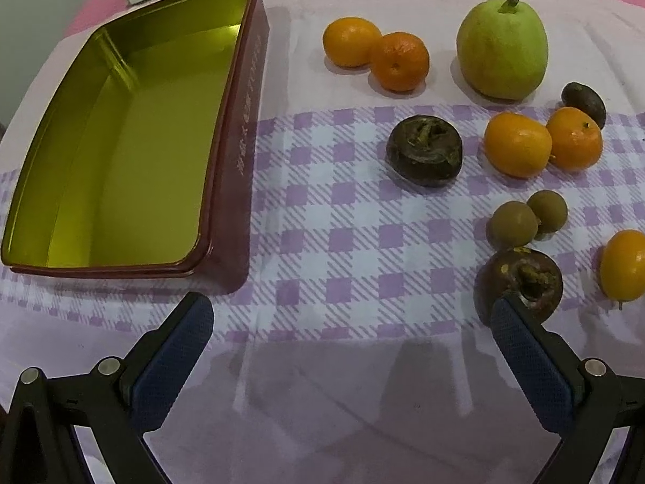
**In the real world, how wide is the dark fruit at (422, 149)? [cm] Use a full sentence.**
The true width of the dark fruit at (422, 149) is 4.0 cm.

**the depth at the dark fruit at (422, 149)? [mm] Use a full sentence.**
The camera is separated from the dark fruit at (422, 149) by 159 mm.

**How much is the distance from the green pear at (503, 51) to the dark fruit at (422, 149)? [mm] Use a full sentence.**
A straight line from the green pear at (503, 51) to the dark fruit at (422, 149) would be 79 mm long.

